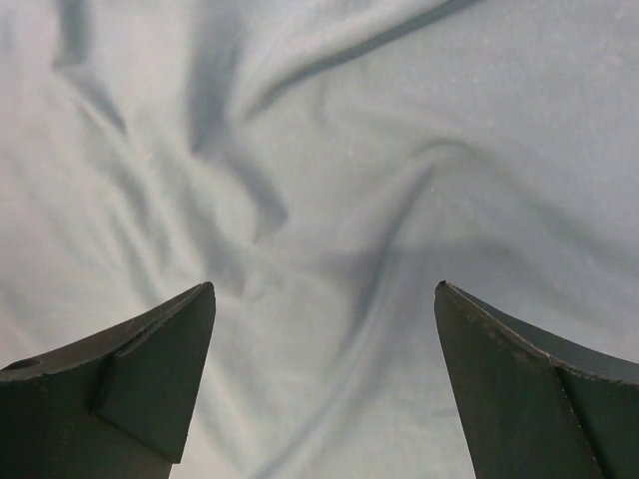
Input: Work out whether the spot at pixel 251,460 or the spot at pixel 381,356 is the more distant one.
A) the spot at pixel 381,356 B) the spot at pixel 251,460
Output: B)
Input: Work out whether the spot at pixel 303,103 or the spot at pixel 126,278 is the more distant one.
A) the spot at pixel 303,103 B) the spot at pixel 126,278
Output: B)
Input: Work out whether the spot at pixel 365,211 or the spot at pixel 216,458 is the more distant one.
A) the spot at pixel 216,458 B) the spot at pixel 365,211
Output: A)
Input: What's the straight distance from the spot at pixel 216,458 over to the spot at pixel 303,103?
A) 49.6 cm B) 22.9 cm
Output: B)
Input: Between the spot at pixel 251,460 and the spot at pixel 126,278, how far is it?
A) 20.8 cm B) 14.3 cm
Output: B)
